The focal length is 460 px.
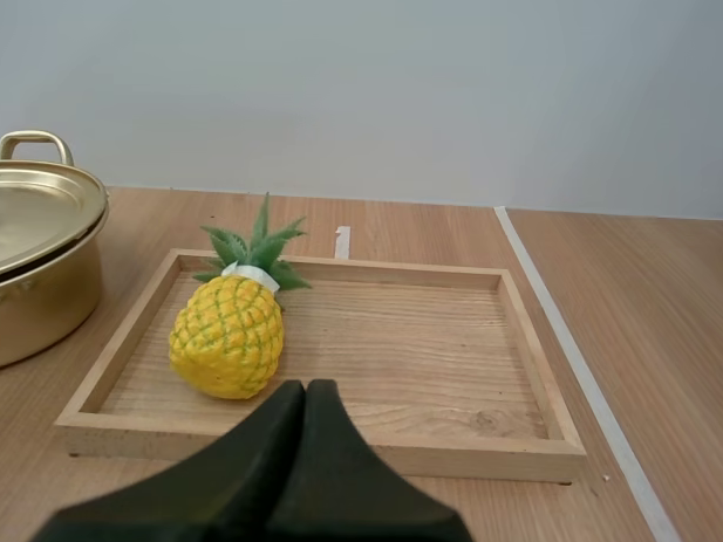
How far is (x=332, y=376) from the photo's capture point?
275 mm

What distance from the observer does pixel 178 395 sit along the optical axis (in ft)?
0.84

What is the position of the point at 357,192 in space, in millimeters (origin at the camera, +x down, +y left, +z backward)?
(-83, 4, -485)

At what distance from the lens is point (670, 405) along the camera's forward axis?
11.06 inches

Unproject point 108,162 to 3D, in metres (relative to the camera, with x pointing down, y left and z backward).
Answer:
(-0.113, 0.262, -0.467)

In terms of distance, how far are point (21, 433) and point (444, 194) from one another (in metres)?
0.40

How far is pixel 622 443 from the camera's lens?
256 mm

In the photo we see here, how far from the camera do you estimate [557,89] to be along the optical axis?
1.390 ft

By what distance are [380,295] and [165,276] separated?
155mm

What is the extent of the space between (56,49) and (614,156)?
540mm

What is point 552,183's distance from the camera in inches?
18.80

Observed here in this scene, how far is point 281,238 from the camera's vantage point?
0.30m

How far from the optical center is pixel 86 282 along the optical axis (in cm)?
29.3

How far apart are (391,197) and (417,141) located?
0.07 meters

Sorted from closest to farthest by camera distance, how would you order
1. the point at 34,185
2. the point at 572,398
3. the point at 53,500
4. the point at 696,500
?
the point at 53,500, the point at 696,500, the point at 572,398, the point at 34,185

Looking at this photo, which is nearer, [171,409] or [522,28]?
[171,409]

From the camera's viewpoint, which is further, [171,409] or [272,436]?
[171,409]

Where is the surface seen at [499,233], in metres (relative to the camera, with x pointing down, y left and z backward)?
(-0.037, -0.136, -0.447)

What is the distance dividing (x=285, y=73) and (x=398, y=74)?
0.342 ft

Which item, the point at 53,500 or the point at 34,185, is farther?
the point at 34,185

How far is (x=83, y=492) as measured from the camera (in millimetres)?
214

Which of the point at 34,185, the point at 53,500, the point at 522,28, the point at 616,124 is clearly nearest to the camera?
the point at 53,500

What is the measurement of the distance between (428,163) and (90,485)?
38.5 cm
